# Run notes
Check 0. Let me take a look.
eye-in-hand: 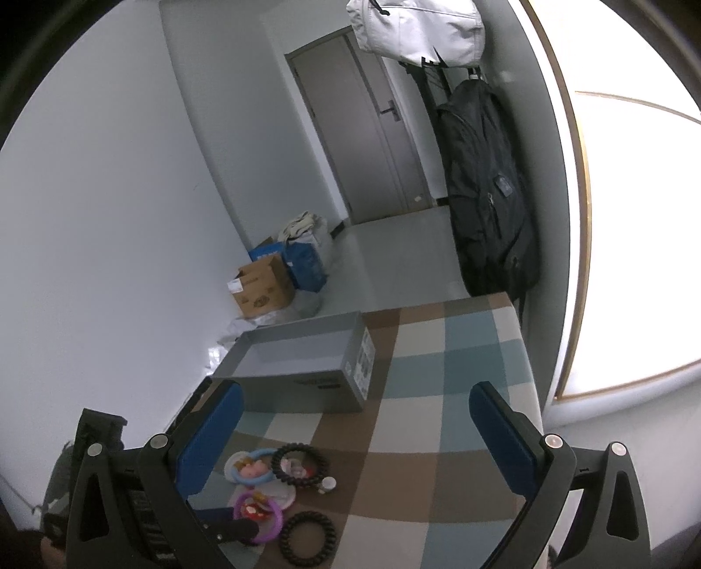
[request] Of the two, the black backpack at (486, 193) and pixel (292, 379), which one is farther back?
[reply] the black backpack at (486, 193)
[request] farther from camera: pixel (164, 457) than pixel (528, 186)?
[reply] no
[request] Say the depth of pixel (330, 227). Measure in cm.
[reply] 244.4 centimeters
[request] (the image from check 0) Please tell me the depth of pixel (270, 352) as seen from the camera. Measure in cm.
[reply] 37.5 centimeters
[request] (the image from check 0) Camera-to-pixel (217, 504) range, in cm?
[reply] 19.3 centimeters
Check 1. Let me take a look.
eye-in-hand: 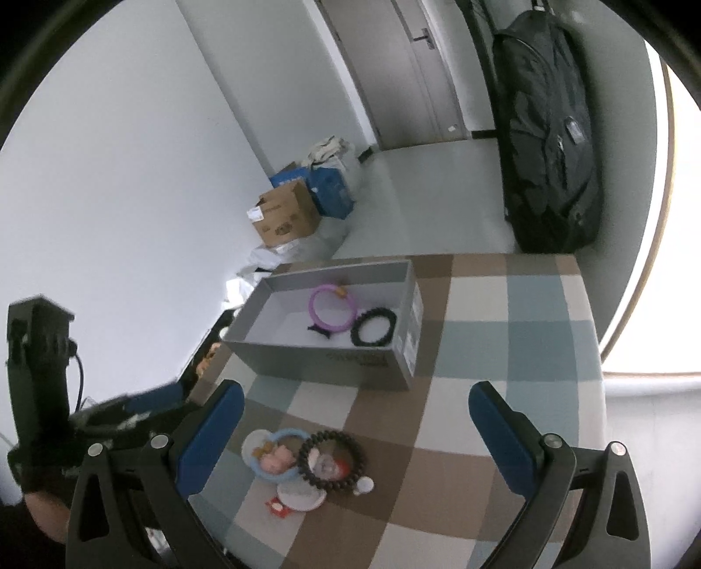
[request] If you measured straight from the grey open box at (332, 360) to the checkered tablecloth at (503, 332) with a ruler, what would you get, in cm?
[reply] 15.3 centimeters
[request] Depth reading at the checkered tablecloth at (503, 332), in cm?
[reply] 21.8 centimeters
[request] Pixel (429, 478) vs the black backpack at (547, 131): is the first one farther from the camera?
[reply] no
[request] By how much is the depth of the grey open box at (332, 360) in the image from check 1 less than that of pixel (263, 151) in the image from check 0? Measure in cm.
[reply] 140.8 centimeters
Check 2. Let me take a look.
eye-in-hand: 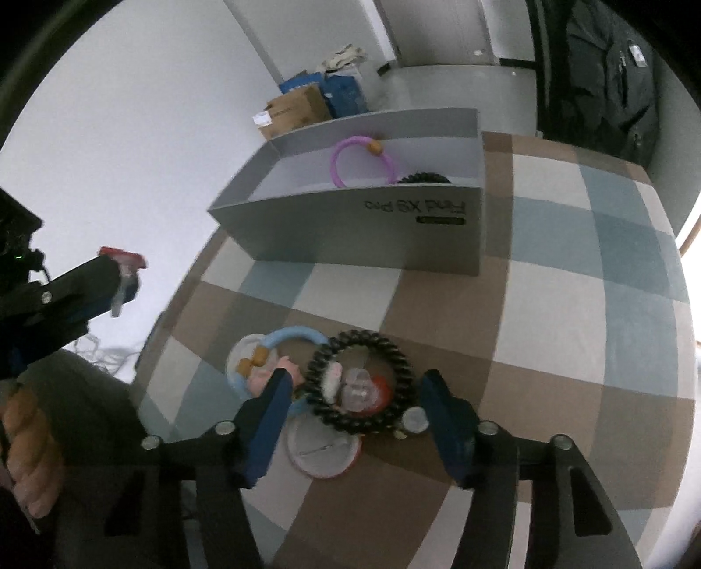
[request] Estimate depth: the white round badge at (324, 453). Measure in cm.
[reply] 12.0 centimeters
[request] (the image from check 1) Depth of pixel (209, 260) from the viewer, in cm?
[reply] 103.6 centimeters
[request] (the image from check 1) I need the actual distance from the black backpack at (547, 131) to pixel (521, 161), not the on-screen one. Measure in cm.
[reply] 7.8 centimeters
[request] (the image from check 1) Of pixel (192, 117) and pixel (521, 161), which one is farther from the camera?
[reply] pixel (192, 117)
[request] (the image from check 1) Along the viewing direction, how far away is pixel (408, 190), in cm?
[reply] 146.7 centimeters
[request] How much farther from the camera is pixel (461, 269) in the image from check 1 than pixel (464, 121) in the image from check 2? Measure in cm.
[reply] 15.3 centimeters
